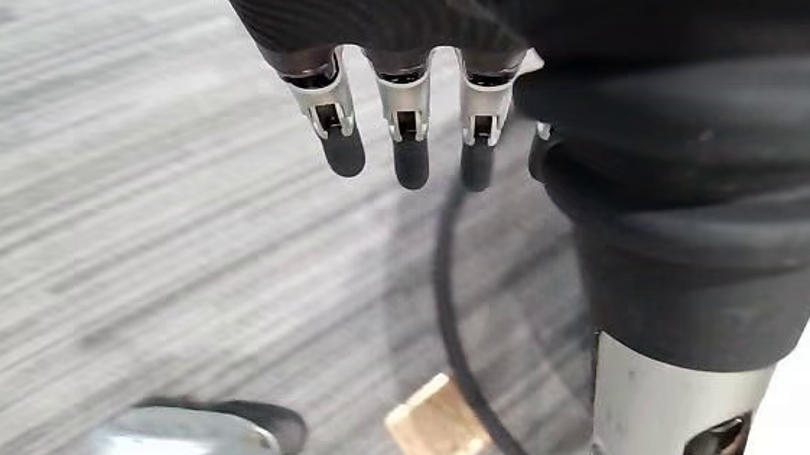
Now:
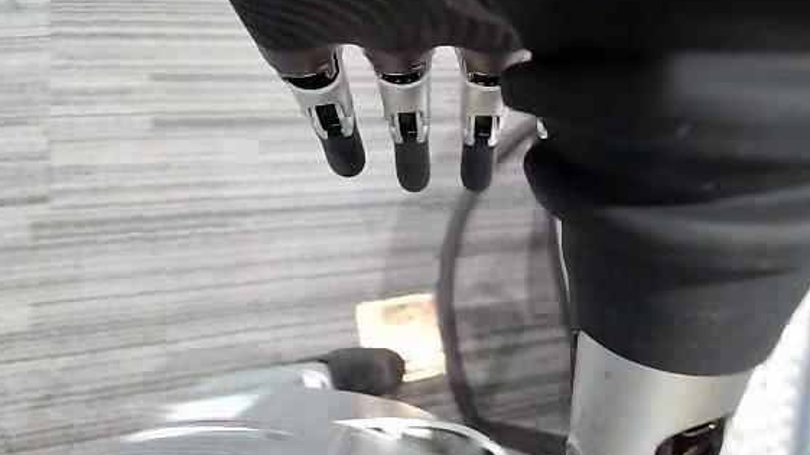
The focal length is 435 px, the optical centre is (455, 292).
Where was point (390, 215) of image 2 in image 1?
[374, 317]
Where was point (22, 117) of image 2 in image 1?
out of view
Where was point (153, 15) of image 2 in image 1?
[20, 198]
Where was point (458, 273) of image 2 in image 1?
[459, 346]
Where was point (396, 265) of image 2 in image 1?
[399, 364]
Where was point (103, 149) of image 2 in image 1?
[38, 378]
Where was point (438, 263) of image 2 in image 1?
[437, 345]
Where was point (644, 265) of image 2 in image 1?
on the gripper
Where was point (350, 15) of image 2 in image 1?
on the gripper
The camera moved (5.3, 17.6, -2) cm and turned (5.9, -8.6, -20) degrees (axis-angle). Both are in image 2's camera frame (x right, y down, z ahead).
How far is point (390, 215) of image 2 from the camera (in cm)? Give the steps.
Same point in image 1: (374, 317)
Lens distortion: small
With the camera's turn undone = (374, 317) rotated by (-5.9, 8.6, 20) degrees = (427, 343)
Shift in y = 343 - 215 = 128 px
Pixels from centre = 343 - 292 = 51 px
Depth = (focal length × move down - pixels from centre × move ahead) / shift = (435 × 17.6 - 51 × (-2)) / 128 = (7656 - (-102)) / 128 = 7758 / 128 = 60.6 cm
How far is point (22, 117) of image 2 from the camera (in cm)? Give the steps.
Same point in image 1: out of view, so can't triangulate
Depth ≈ 53.3 cm
